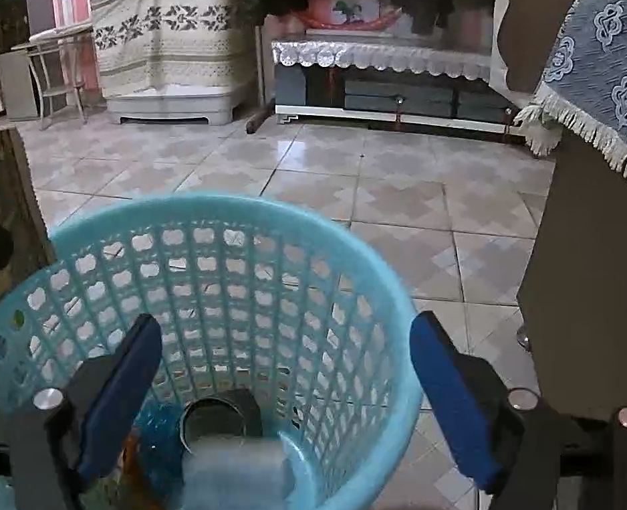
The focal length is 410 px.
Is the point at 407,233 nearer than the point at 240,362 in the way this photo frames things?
No

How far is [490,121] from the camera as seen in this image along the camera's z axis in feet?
5.576

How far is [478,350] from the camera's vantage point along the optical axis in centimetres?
79.3

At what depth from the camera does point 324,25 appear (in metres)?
1.851

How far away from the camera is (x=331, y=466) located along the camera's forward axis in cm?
29.0

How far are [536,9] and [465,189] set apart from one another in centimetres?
74.1

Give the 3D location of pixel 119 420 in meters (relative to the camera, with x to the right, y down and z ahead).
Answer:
(-0.044, 0.040, 0.084)

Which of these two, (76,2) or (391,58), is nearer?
(391,58)

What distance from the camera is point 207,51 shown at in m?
1.641

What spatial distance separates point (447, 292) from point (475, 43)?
4.695 ft

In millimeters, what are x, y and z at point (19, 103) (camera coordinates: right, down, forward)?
(-1969, -964, 2099)

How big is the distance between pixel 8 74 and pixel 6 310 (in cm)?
282.8

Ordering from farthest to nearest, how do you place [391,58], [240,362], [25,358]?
[391,58]
[240,362]
[25,358]

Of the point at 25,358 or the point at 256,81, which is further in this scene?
the point at 256,81

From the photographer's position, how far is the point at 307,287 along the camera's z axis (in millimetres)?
281

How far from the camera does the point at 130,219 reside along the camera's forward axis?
267mm

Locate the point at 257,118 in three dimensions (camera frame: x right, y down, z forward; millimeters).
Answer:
(-259, -639, 1844)

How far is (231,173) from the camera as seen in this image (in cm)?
142.9

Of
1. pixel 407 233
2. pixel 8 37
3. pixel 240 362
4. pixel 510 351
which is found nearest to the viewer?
pixel 240 362

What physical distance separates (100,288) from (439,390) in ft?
0.834

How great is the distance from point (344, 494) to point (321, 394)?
0.189 m

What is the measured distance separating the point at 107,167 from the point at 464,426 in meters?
1.683

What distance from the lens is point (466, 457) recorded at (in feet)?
0.271
